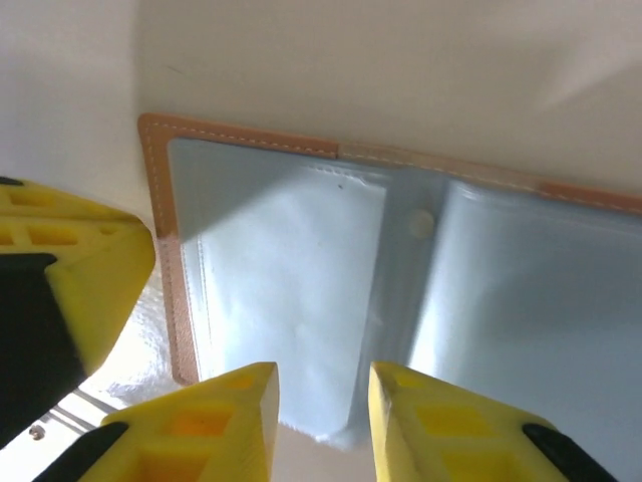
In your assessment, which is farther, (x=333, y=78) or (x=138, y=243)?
(x=138, y=243)

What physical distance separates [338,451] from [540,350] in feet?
0.293

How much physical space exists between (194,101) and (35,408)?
0.274ft

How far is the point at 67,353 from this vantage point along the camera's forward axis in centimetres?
9.2

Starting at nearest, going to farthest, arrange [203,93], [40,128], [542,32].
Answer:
[542,32], [203,93], [40,128]

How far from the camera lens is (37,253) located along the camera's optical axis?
8.6 cm

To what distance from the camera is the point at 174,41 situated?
0.320 ft

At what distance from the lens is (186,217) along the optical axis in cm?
11.6

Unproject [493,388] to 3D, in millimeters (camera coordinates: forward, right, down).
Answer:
(93, 42, 35)

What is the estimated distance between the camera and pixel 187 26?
95 millimetres

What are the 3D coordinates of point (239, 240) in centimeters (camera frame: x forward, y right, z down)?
(11.0, -2.2, 0.0)

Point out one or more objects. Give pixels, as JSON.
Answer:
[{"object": "greyish clear pockets", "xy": [291, 272]}]

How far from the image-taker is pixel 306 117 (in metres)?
0.093

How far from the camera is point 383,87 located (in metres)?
0.084

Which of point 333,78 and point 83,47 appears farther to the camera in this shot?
point 83,47

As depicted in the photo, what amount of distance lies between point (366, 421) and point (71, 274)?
9.1cm

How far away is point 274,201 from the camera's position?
10.0 cm

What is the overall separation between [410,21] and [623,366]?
0.082m
